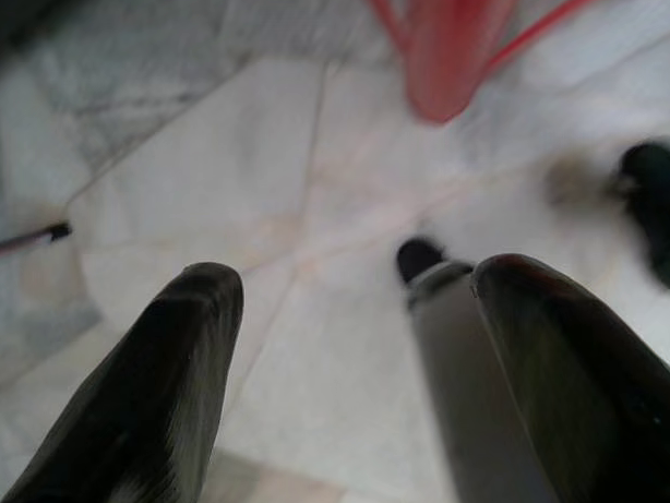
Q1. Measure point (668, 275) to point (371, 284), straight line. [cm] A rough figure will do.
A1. 36cm or so.

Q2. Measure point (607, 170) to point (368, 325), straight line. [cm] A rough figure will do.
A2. 39cm or so.

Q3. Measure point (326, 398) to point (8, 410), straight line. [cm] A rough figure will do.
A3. 65cm or so.

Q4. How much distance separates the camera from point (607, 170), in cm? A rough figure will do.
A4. 58cm.

